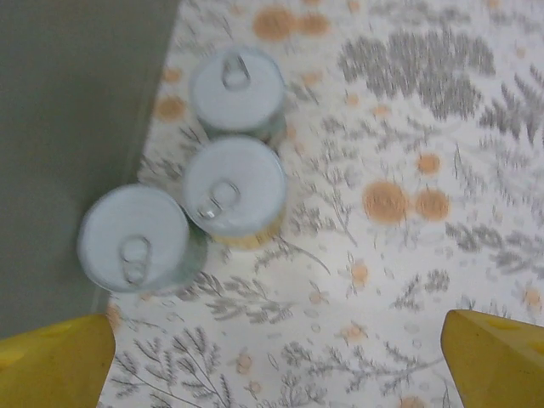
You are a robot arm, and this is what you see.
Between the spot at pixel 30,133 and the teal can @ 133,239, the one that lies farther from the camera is the teal can @ 133,239.
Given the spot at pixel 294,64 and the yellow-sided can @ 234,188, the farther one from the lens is the spot at pixel 294,64.
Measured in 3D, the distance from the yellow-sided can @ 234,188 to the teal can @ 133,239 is 0.076 m.
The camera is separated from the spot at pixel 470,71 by 0.326 m.
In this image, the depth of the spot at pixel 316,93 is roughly 0.324 m.
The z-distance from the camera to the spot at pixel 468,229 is 0.282 m.
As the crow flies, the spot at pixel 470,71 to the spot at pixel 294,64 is 0.175 m.
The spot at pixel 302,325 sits 0.264 m from the camera.
